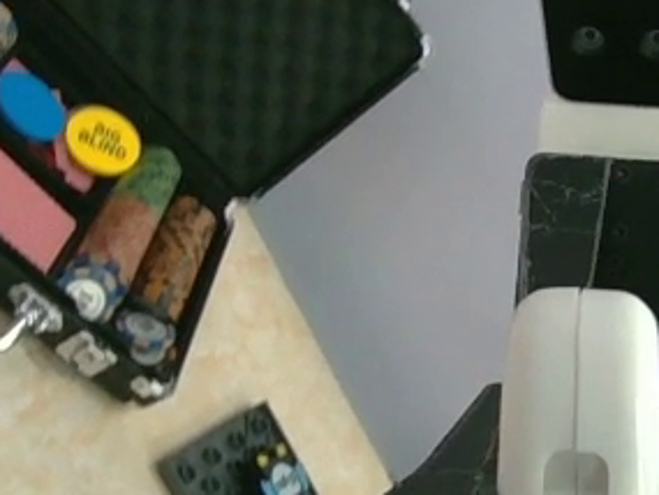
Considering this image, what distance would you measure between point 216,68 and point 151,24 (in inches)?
2.16

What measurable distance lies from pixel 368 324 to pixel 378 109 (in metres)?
0.205

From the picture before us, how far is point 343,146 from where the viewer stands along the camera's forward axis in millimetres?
968

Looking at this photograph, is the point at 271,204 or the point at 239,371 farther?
the point at 271,204

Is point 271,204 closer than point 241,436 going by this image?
No

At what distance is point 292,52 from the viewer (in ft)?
2.684

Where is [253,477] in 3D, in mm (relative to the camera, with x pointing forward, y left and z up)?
(744, 51, -165)

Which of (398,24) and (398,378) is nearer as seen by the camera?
(398,24)

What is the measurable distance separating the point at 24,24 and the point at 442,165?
35.8 centimetres

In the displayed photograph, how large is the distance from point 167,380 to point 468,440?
59.0 cm

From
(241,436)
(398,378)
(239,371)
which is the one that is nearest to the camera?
(241,436)

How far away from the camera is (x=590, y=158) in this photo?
24.6 centimetres

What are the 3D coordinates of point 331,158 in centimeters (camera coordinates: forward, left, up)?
(97.5, -0.6, 8.3)

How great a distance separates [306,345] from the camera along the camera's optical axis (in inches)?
35.95

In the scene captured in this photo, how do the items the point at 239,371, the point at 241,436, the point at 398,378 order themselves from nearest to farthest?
1. the point at 241,436
2. the point at 239,371
3. the point at 398,378

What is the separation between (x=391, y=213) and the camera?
956 mm

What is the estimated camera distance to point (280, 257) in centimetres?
100.2

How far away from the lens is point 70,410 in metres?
0.672

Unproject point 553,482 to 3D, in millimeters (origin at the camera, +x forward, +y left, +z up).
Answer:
(99, -23, -24)

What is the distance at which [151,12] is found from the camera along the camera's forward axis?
79.8cm

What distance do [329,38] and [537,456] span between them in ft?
2.423

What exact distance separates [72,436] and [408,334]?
382mm

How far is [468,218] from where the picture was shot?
0.924m
